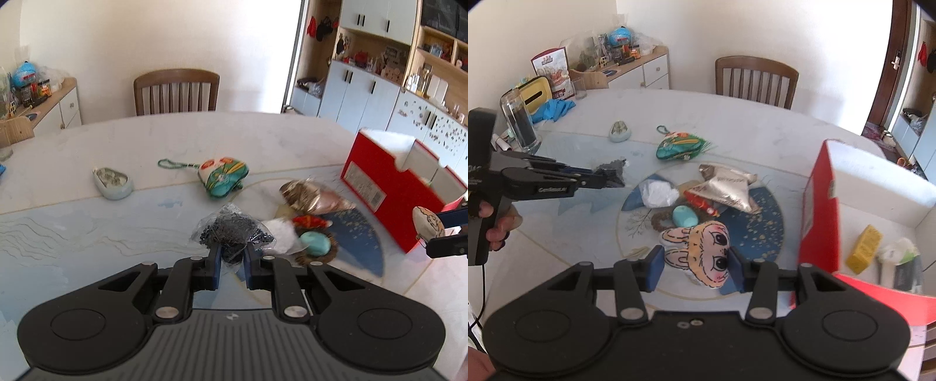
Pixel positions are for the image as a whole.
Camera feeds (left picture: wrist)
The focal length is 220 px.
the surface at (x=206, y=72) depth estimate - 40.2 in
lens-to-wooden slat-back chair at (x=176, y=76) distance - 38.9 in
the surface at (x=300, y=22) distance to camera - 88.0 in
